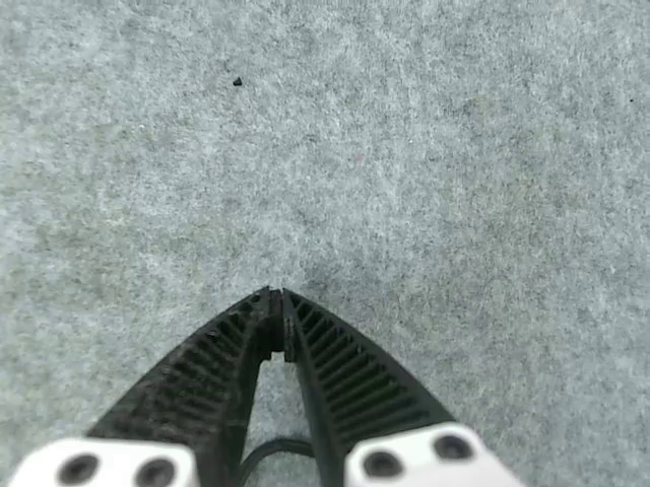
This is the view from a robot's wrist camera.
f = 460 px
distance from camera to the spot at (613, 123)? 16.8 cm
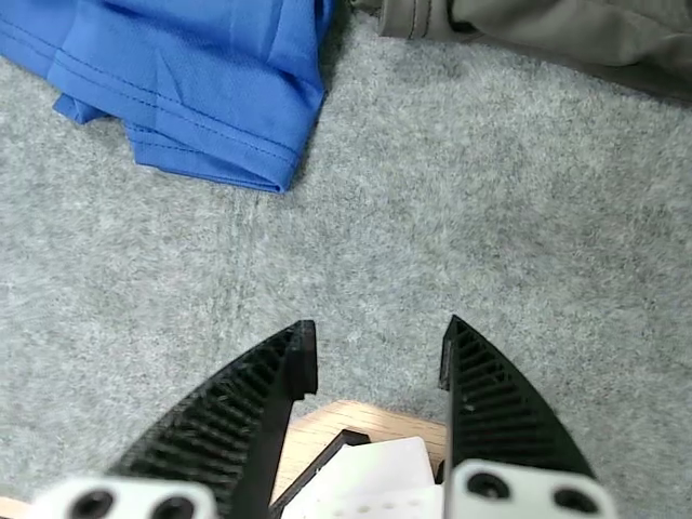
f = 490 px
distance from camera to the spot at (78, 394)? 25.6 cm
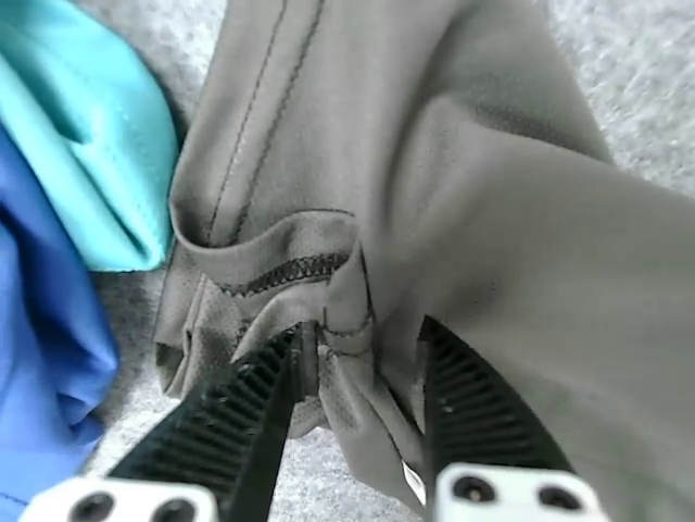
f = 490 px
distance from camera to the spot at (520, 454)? 8.4 cm
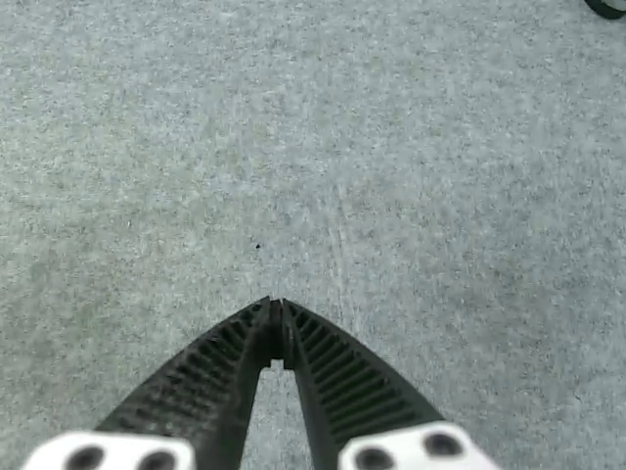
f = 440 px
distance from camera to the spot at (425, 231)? 31.3 cm
